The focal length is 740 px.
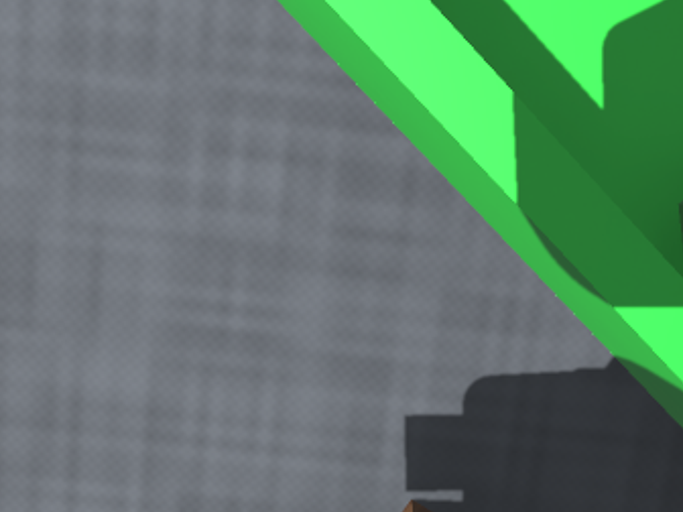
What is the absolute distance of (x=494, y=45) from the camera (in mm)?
145

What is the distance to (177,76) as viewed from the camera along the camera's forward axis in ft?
0.50

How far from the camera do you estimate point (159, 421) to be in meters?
0.16

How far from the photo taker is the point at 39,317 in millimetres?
160

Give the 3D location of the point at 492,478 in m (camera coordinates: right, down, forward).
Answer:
(0.034, 0.049, 0.160)

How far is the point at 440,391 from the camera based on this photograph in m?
0.16

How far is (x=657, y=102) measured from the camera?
0.14m

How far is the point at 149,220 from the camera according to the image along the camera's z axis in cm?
15.6

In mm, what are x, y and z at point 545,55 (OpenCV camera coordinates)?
(40, -39, 145)

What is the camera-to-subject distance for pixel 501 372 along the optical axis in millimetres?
156

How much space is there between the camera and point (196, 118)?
15.3 centimetres

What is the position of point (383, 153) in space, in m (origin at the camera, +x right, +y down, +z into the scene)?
(0.009, -0.021, 0.152)
